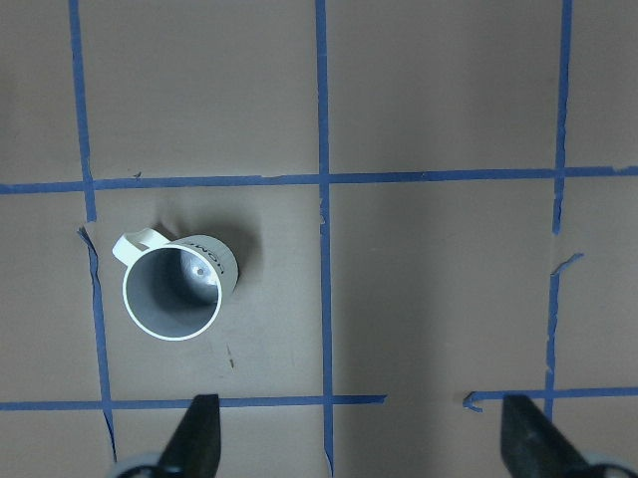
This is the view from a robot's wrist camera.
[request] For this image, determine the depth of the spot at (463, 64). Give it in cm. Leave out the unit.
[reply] 45.7
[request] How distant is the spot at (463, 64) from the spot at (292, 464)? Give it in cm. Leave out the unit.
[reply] 46.0
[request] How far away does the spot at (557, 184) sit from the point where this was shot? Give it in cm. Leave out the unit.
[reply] 47.3
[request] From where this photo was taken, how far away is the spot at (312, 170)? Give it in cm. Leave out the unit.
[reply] 47.0
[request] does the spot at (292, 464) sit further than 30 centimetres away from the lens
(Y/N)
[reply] Y
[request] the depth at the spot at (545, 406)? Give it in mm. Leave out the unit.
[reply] 504
